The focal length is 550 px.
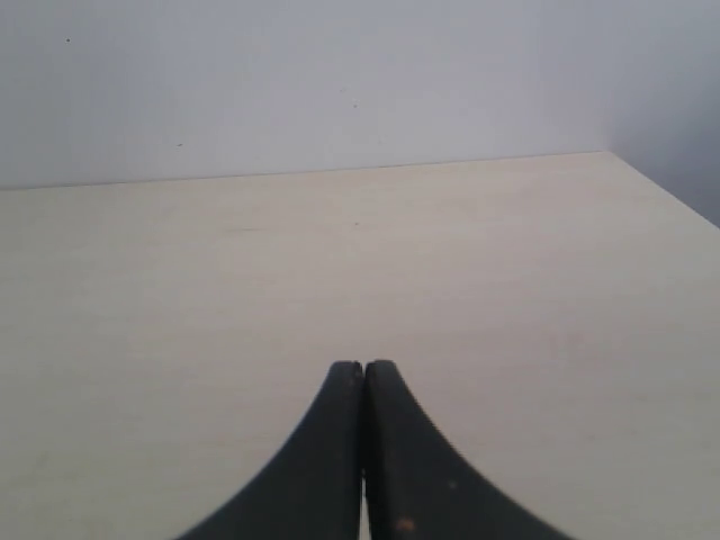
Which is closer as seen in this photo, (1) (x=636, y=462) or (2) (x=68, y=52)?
(1) (x=636, y=462)

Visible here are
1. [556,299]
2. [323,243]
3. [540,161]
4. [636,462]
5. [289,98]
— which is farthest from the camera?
[540,161]

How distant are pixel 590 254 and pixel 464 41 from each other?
28.4cm

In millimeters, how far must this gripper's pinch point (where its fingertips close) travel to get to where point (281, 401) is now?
268

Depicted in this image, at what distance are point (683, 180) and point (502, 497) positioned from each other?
0.858 m

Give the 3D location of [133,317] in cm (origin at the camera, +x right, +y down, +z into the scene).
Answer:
(-18.2, 5.7, 45.2)

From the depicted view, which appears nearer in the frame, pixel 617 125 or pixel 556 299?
pixel 556 299

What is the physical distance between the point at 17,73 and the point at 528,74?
1.877ft

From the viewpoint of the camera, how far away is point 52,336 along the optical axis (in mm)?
432

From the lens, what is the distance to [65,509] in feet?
1.012

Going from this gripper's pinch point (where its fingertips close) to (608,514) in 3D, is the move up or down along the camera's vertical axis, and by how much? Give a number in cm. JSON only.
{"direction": "down", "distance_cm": 11.1}

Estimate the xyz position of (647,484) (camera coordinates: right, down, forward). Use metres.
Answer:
(0.164, 0.135, 0.319)

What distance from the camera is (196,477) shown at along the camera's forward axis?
0.325 meters

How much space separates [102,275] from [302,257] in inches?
7.06

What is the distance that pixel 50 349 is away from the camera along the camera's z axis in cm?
42.0

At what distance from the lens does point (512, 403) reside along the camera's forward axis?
0.370m

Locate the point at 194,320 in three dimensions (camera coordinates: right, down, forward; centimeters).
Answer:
(-13.3, 5.8, 44.8)

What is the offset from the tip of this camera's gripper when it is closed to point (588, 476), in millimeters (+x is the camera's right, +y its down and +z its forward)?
(131, 98, 203)

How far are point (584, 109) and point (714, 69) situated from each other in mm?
167

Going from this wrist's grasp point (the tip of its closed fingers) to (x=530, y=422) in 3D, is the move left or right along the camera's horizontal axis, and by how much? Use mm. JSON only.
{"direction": "right", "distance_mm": 108}

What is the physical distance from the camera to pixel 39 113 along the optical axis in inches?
24.51

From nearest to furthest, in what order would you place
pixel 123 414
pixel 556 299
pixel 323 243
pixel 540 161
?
pixel 123 414 → pixel 556 299 → pixel 323 243 → pixel 540 161

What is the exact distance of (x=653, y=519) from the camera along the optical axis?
0.984 feet

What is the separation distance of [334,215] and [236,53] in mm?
208

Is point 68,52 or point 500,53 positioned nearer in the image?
point 68,52

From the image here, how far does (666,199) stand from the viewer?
62.9cm

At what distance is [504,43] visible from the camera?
2.117 feet
